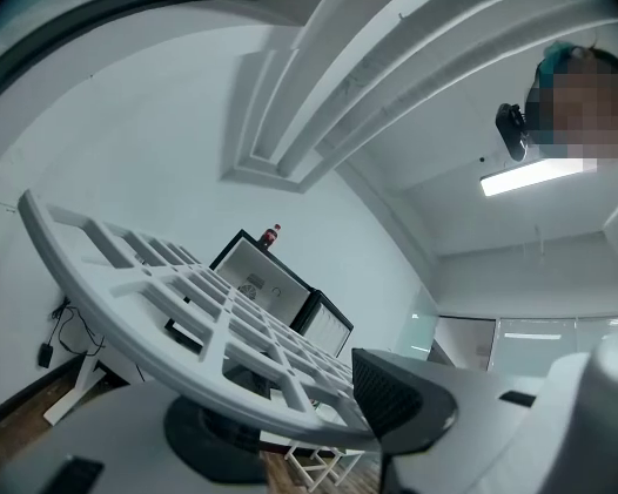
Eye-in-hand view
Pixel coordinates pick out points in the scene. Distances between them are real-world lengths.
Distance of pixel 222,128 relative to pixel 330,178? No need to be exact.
1.2 m.
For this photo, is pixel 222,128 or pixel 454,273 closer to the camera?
Pixel 222,128.
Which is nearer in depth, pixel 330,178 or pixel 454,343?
Pixel 330,178.
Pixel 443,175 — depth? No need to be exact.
1.7 m.
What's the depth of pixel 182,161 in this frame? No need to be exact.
0.7 m.
